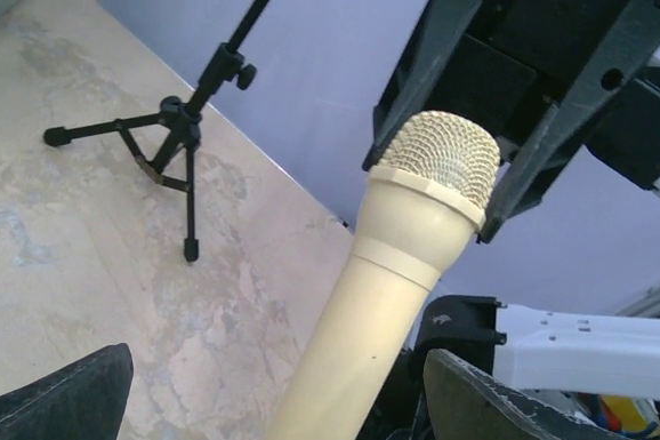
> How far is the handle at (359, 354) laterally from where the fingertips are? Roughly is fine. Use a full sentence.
The lateral shift required before the jaws line up with the handle at (359, 354) is 29 mm right.
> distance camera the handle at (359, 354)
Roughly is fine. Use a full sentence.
From where the picture was taken, the handle at (359, 354) is about 183 mm away.
